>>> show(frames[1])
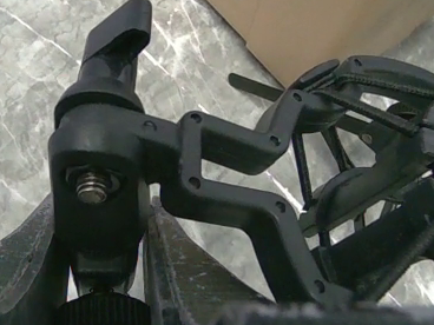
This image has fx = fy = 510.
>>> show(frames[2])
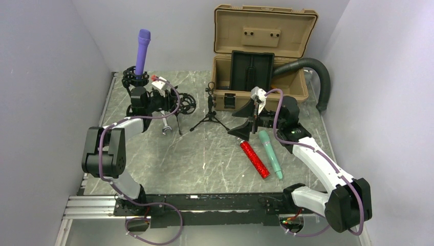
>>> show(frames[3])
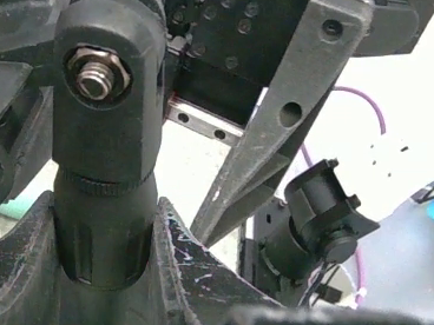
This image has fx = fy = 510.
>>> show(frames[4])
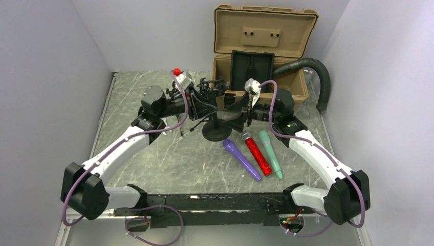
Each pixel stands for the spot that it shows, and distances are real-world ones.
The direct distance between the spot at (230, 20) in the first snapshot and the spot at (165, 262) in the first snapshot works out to 11.0 inches.
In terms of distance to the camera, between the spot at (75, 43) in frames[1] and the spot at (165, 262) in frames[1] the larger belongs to the spot at (75, 43) in frames[1].
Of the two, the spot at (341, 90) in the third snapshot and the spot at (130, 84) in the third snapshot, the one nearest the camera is the spot at (130, 84) in the third snapshot.
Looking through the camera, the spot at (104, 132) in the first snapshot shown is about 3.6 inches away.
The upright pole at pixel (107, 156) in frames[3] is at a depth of 3.9 inches.
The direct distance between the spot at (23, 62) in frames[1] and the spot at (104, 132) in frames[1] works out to 10.3 inches.
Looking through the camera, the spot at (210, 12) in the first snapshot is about 14.6 inches away.
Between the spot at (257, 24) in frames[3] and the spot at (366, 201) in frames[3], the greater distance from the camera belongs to the spot at (366, 201) in frames[3].
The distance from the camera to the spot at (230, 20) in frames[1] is 13.7 inches.
